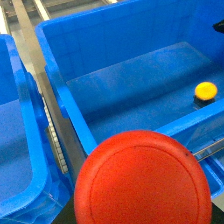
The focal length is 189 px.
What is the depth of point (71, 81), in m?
0.485
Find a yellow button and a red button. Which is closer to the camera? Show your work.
Yellow button: pixel (205, 90), depth: about 40.9 cm
Red button: pixel (142, 179), depth: about 6.9 cm
Compare the depths: 6.9 < 40.9
Closer: red button
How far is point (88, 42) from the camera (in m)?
0.431
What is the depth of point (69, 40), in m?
0.406
